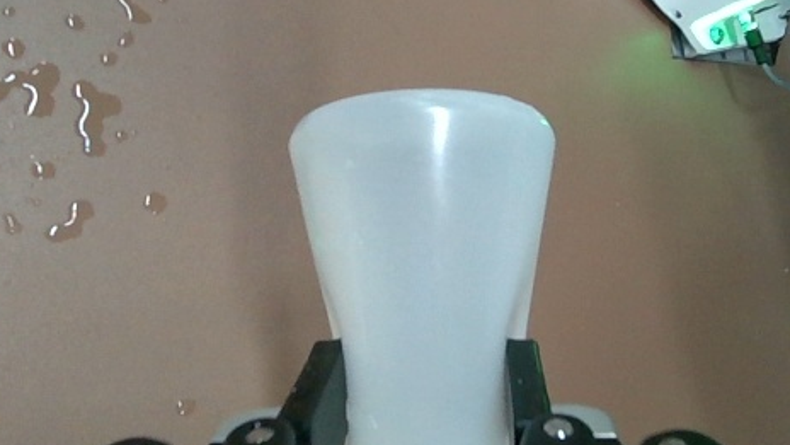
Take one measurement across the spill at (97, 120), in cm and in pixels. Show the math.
Physical span ≈ 3.4 cm
Opposite edges: (97, 89), (97, 156)
Apparent span = 156 - 89 = 67 px
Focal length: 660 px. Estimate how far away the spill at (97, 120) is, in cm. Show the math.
Distance from the camera = focal length × physical span / apparent span = 660 × 3.4 / 67 = 33.5 cm
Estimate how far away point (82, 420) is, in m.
0.294
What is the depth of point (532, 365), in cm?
14.3
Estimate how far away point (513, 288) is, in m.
0.144
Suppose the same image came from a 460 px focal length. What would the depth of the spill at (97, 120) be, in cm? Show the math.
Distance from the camera = focal length × physical span / apparent span = 460 × 3.4 / 67 = 23.3 cm
